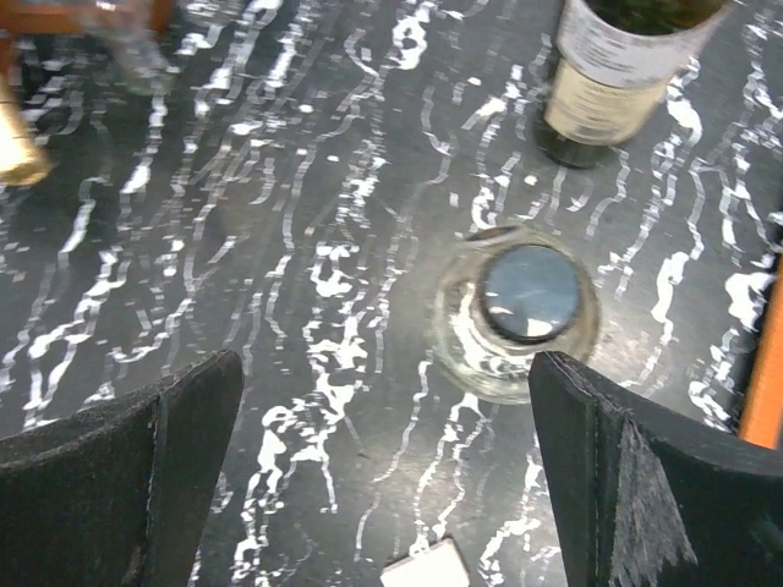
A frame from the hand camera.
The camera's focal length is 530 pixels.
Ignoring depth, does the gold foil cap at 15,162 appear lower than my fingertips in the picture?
no

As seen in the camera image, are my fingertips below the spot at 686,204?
yes

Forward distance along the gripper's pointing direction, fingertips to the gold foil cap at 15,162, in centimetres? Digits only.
17.9

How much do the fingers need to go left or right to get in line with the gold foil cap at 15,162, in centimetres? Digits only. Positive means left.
+22.3

